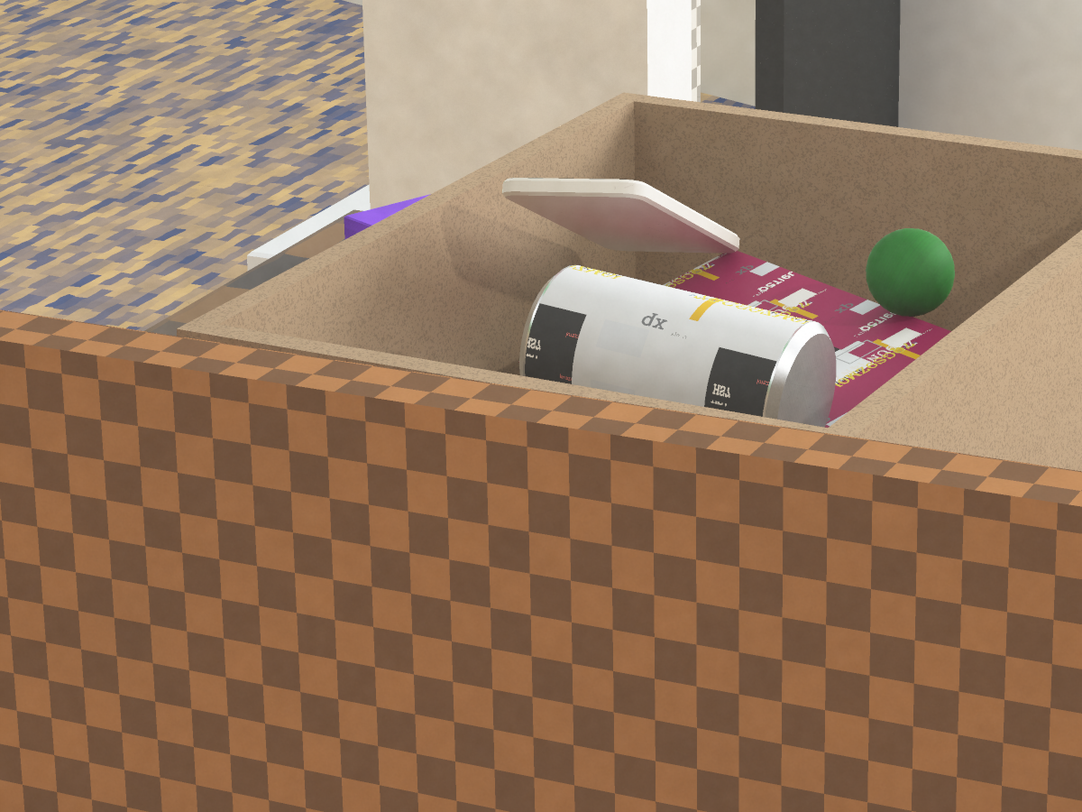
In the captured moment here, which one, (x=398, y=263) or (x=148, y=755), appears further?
(x=398, y=263)

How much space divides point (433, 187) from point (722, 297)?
4.514ft

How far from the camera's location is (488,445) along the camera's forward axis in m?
0.83

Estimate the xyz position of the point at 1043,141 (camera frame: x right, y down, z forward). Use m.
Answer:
(0.706, -0.372, 4.940)

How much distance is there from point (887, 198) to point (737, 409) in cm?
29.0

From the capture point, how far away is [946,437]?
1.41 metres

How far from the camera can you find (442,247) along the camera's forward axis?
1.61m

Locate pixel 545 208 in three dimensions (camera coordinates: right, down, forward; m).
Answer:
(0.002, -0.090, 1.607)

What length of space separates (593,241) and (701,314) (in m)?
0.22

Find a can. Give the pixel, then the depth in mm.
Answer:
[678, 347], 1465 mm

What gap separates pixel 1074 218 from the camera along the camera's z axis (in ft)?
5.46

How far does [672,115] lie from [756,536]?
96.3 centimetres

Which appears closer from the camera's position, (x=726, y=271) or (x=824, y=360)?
(x=824, y=360)

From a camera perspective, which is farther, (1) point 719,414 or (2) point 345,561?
(1) point 719,414

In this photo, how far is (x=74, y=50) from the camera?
5731 millimetres

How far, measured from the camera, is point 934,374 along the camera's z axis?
1383mm

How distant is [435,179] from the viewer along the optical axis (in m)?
3.00

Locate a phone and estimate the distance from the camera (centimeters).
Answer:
[621, 215], 160.6 centimeters

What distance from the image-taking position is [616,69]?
9.481 feet
